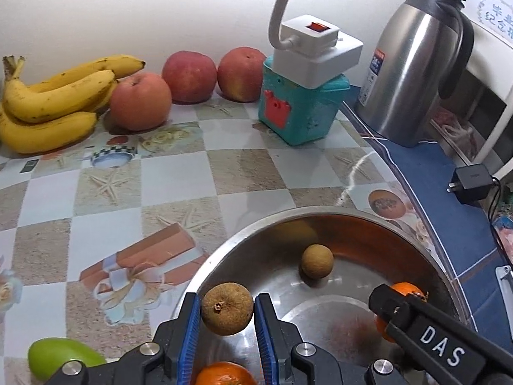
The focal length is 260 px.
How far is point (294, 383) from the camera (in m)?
0.07
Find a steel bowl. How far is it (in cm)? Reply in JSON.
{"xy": [330, 312], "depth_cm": 17.3}
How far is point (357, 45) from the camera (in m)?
0.19
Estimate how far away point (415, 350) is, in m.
0.06
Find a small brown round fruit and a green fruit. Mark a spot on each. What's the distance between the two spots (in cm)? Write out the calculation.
Small brown round fruit: at (227, 303), depth ~ 11.0 cm
Green fruit: at (47, 354), depth ~ 11.4 cm
Difference across the image ~ 11.3 cm
Depth difference = 11.4 - 11.0 = 0.4 cm
Straight-line distance = sqrt(difference across the image**2 + depth difference**2) = sqrt(11.3**2 + 0.4**2) = 11.3 cm
